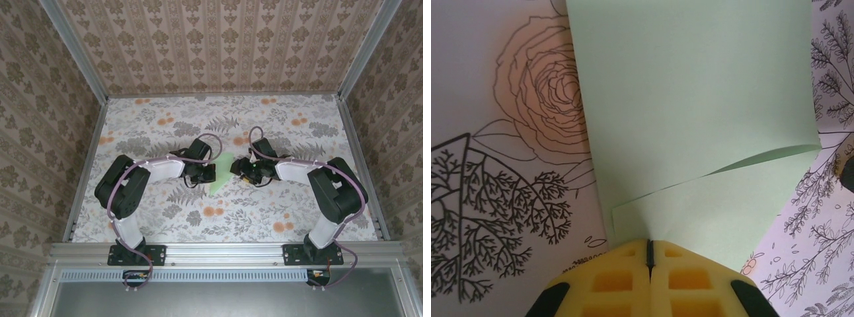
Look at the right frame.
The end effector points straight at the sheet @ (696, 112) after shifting 16 mm right and 47 mm up.
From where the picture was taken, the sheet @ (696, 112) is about 92 mm away.
